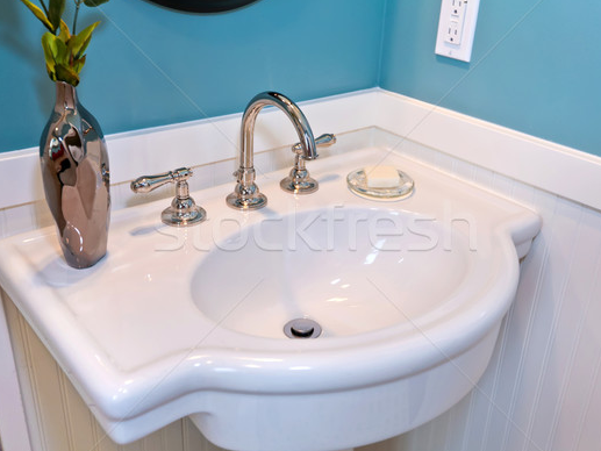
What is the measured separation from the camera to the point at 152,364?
65 cm

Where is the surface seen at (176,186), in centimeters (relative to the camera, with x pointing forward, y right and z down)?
(96, -20, -6)

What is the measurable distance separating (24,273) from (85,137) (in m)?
0.20

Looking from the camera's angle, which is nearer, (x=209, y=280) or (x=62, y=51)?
(x=62, y=51)

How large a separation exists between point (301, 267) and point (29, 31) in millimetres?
534

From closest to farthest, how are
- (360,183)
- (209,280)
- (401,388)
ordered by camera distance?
(401,388), (209,280), (360,183)

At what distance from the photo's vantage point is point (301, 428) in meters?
0.70

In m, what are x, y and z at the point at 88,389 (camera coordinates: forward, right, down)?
(0.64, -0.22, 0.17)

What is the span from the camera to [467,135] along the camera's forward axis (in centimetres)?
110

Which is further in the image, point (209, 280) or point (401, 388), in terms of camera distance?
point (209, 280)

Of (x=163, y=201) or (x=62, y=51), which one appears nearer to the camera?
(x=62, y=51)

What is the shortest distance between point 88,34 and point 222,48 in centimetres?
32

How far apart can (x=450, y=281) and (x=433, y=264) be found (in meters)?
0.06

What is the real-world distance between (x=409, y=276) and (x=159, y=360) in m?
0.50

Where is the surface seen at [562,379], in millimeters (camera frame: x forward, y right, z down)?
(1057, 462, 272)

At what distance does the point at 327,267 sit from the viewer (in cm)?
104

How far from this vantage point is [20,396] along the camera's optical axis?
1.00m

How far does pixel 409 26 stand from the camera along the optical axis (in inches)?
46.2

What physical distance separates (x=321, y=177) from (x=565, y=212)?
0.44 m

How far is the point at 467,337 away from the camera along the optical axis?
73cm

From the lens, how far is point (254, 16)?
1.04m

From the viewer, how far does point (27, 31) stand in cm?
82

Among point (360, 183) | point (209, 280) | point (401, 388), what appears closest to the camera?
point (401, 388)
